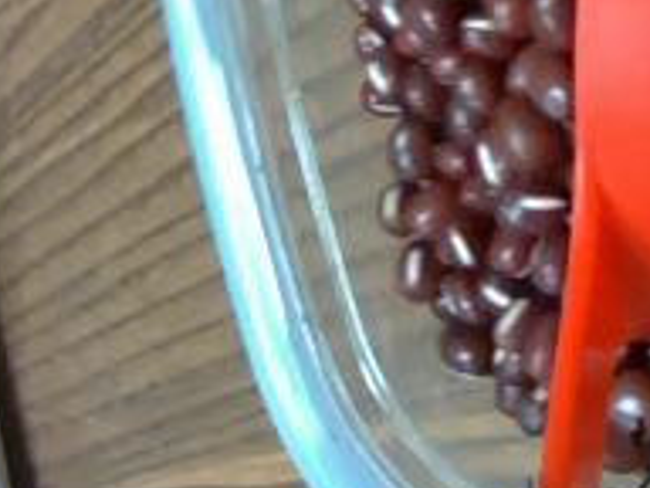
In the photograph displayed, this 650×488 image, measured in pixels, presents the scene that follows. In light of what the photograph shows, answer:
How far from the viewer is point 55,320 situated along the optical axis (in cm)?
30.1

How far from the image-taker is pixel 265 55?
5.34 inches

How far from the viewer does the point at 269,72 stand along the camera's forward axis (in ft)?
0.445

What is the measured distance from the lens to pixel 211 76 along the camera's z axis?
0.134 m

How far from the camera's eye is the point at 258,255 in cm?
13.1

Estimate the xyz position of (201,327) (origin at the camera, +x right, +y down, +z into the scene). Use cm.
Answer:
(-2.6, 1.8, 26.1)

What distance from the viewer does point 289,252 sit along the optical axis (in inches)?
5.20

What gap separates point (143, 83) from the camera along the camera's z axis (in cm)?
26.8

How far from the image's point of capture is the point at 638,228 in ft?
0.309

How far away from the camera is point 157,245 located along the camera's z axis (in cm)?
27.0

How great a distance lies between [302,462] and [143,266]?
15.3 centimetres

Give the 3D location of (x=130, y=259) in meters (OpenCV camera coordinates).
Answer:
(-0.043, 0.003, 0.277)

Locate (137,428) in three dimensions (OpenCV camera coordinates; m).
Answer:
(-0.042, 0.043, 0.281)

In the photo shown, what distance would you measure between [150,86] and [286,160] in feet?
0.454
